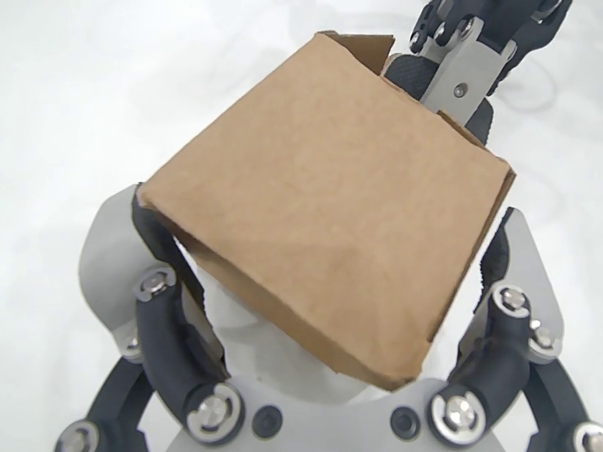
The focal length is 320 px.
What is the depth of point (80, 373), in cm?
12.0
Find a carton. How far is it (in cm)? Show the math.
Location: (333, 213)
Opposite edges: (215, 119), (453, 290)
Size in the image = √((453 − 215)² + (290 − 119)²) = 293 px
Physical size ≈ 8.9 cm
Distance = focal length × physical size / size in the image = 320 × 8.9 / 293 = 9.7 cm
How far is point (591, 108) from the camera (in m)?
0.263
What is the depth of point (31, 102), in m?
0.161
